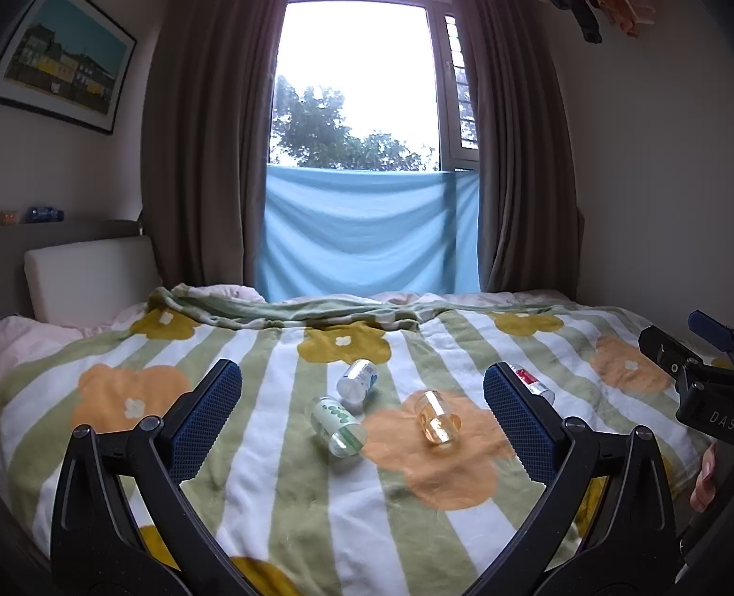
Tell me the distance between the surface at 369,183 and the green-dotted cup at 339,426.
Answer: 45.6 inches
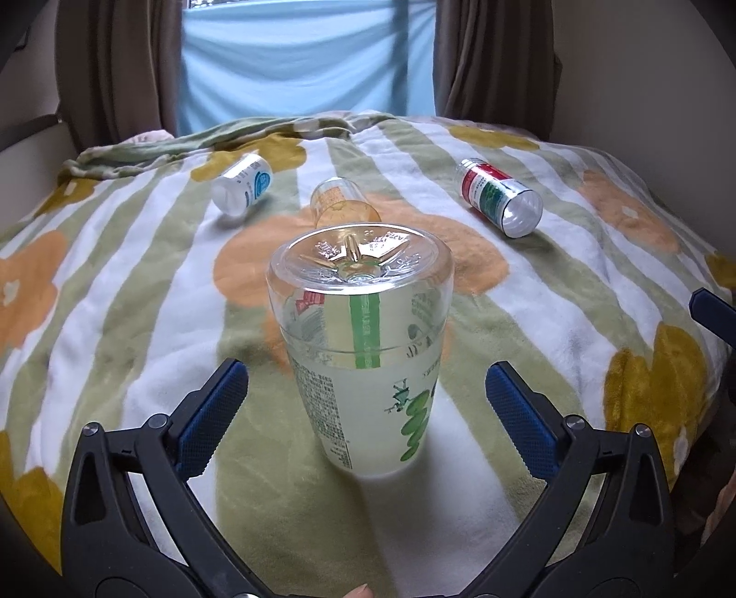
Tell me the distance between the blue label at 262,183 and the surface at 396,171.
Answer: 8.6 inches
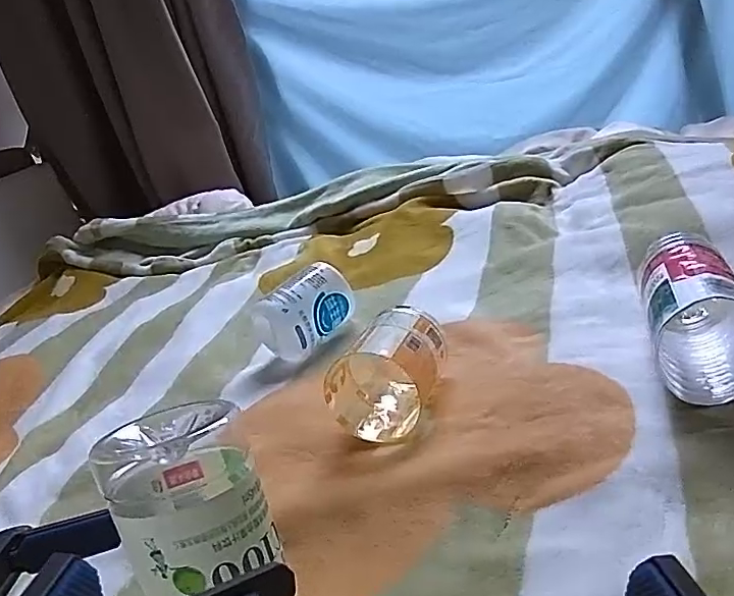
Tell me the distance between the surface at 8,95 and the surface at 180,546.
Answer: 62.2 inches
